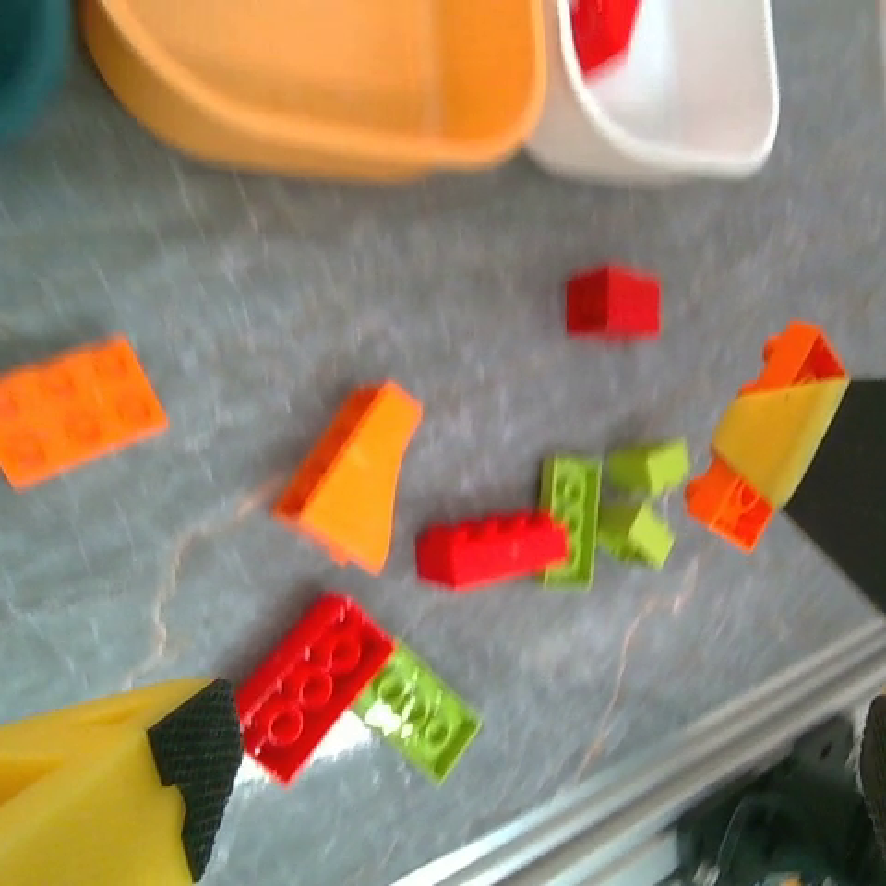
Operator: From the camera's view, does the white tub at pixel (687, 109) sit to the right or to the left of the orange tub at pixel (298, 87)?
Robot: right
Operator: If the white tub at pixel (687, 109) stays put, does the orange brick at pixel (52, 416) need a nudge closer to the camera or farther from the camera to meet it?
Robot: farther
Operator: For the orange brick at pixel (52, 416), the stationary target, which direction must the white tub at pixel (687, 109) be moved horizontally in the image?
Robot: left
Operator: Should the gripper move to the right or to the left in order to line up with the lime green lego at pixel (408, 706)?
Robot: left
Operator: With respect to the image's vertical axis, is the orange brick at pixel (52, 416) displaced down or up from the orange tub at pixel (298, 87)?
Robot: down
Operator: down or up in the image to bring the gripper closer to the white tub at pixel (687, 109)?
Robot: up
